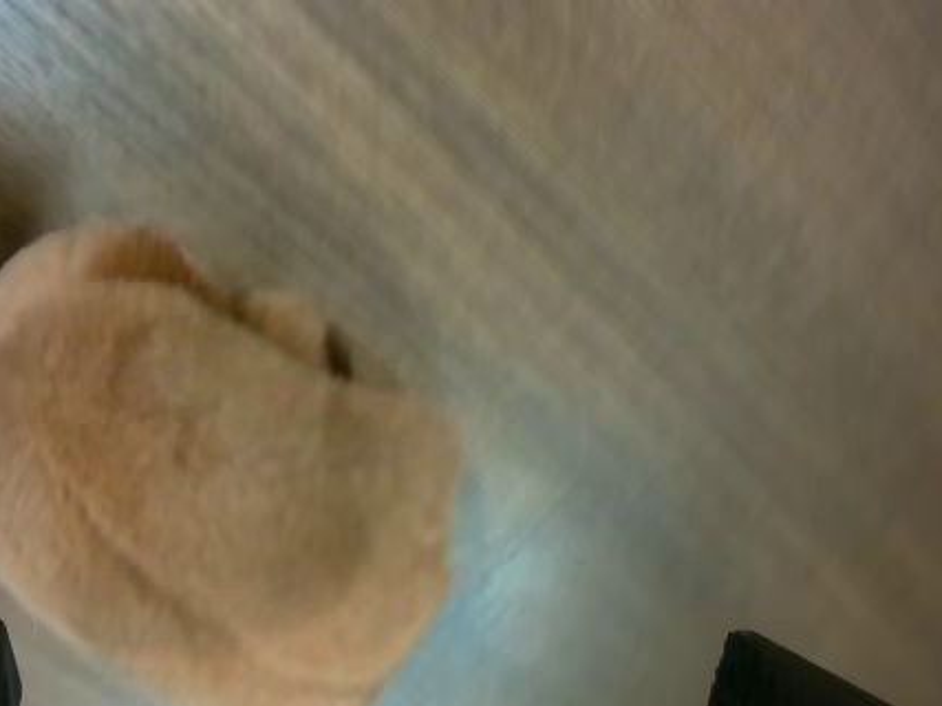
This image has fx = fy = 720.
Q: The plush sideways from the fingers: how far? Use centimeters. Tell me briefly.
A: About 2.8 centimeters left.
Q: Identify whether the end effector should move up or down in the wrist image to point at the plush. Tell me briefly.
A: Needs to go up.
Q: Along the direction of approach, how far does the plush lie ahead of the tips? Use centimeters. Tell me briefly.
A: Something like 2.2 centimeters.
